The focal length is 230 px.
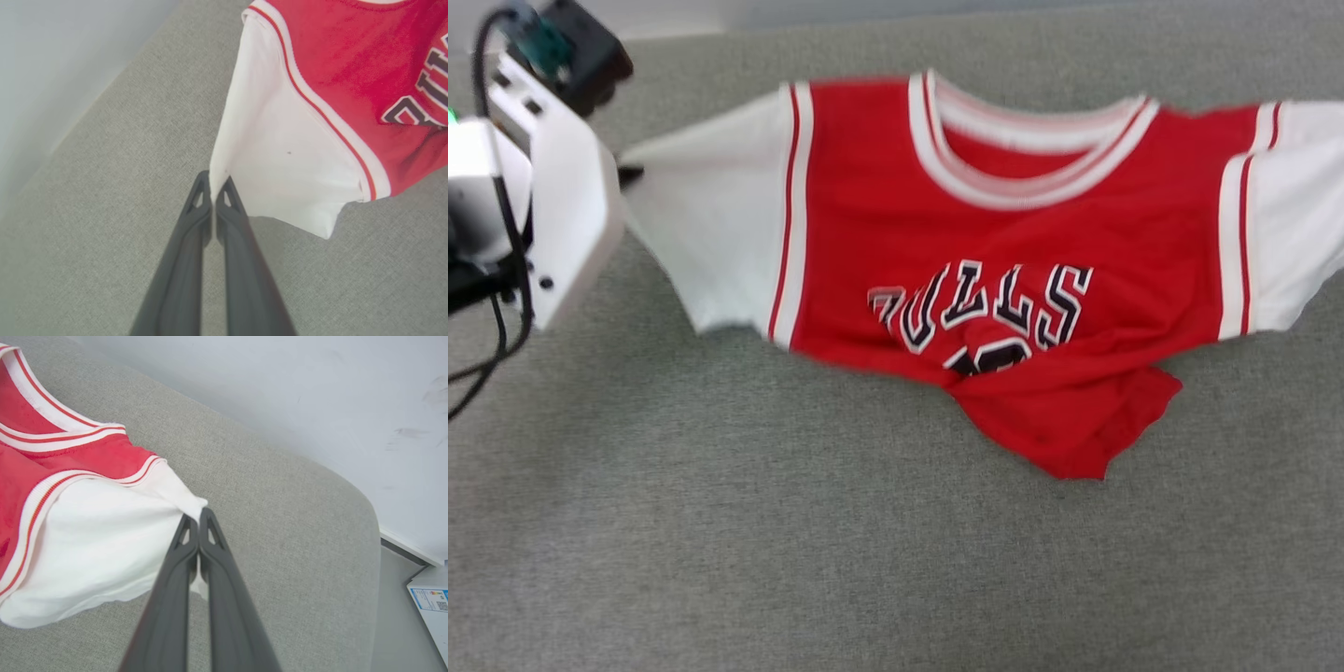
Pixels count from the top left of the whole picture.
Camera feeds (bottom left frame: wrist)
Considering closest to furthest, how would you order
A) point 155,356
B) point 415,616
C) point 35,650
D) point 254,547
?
point 35,650
point 254,547
point 155,356
point 415,616

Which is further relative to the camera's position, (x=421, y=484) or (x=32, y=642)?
(x=421, y=484)

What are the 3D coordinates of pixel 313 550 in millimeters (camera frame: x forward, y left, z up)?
(320, -118, -63)

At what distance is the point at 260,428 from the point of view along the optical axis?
1.806 feet

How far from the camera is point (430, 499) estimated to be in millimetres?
584

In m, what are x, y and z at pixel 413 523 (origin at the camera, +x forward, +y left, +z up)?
(0.679, -0.525, -0.054)

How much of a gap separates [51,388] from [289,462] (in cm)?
35.2

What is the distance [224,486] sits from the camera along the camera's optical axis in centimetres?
30.1

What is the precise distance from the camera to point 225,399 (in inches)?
20.09

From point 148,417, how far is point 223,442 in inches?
4.34

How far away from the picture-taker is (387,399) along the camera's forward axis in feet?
1.363

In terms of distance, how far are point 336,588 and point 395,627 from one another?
0.636 metres

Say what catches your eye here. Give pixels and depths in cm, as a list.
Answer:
- pale wall (317, 406): 46.4 cm

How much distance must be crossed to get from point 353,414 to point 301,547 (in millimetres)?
308

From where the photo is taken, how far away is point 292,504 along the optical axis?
1.092 ft

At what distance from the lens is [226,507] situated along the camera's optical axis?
0.292 meters

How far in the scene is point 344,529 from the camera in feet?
1.165
